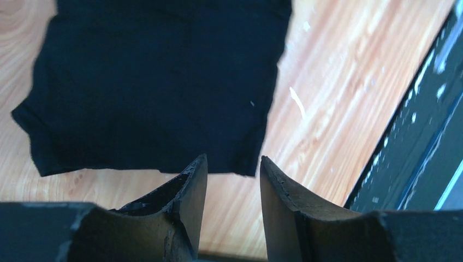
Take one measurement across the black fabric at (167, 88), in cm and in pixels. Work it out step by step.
Physical size: about 18.8 cm
Edge pixels: (31, 88), (273, 88)
Apparent size = 273 - 31 = 242 px
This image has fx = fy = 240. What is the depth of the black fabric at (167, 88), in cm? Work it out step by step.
Depth = focal length * physical size / apparent size = 240 * 18.8 / 242 = 18.6 cm
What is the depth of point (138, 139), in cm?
19.9
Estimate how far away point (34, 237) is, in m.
0.03
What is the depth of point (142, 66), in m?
0.19
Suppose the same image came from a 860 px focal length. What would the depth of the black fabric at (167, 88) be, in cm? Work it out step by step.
Depth = focal length * physical size / apparent size = 860 * 18.8 / 242 = 66.8 cm
